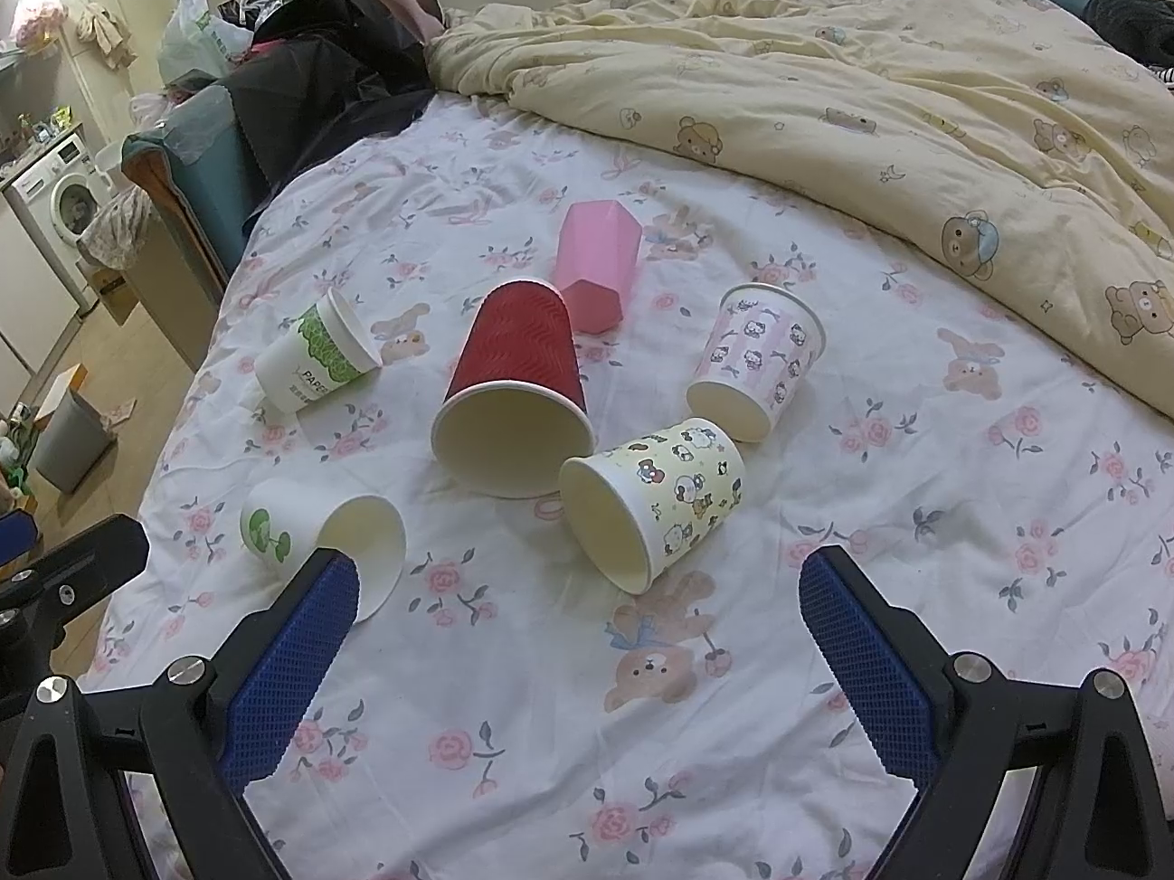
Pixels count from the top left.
In this photo, the way the red ribbed cup at pixel <515, 392> must go, left or right, to reach the pink-patterned cup at pixel <760, 356> is right.
For the pink faceted cup at pixel <597, 266> versus the yellow cartoon cup at pixel <656, 501> in the camera frame, the vertical direction is up.
the depth move for the yellow cartoon cup at pixel <656, 501> to reach the pink faceted cup at pixel <597, 266>, relative to the camera, is farther
In this photo, the way the green-leaf cup at pixel <317, 361> must go, left or right, to reach the yellow cartoon cup at pixel <656, 501> is right.
The yellow cartoon cup at pixel <656, 501> is the target; the vertical direction the pink-patterned cup at pixel <760, 356> needs to travel in the image is down.
Distance to the camera of the yellow cartoon cup at pixel <656, 501>, compared with the green-leaf cup at pixel <317, 361>: closer.
